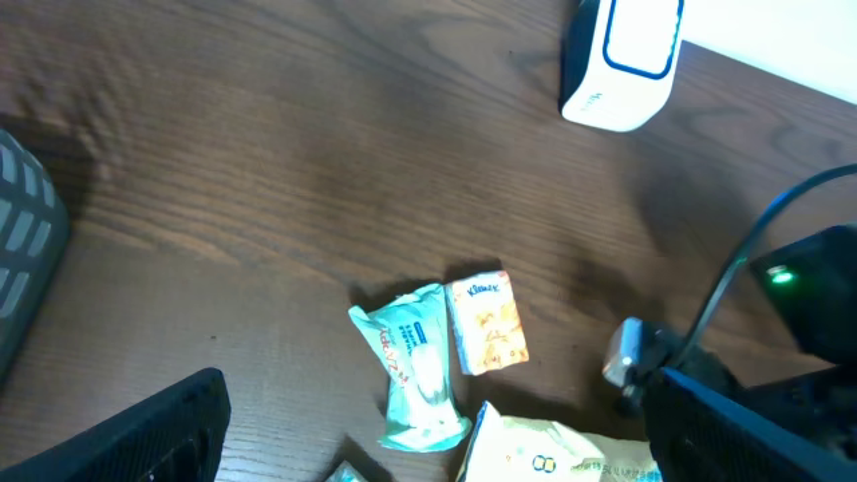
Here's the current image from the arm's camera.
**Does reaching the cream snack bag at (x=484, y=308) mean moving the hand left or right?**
Right.

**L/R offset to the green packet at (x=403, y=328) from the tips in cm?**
2.0 cm left.

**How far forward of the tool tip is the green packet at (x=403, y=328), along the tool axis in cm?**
18.5 cm.

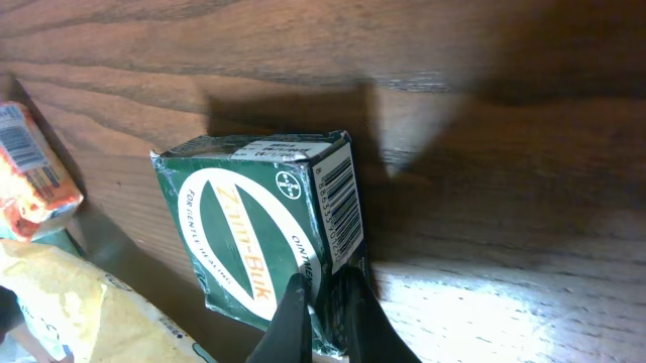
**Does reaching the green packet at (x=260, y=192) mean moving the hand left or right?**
Left.

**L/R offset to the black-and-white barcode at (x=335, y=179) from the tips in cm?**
0.4 cm right.

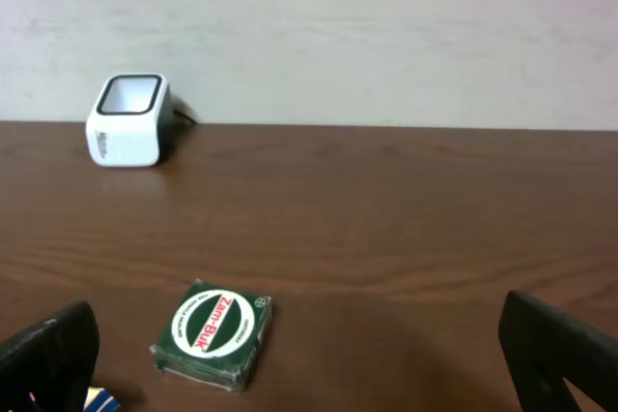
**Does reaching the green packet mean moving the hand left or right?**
Left.

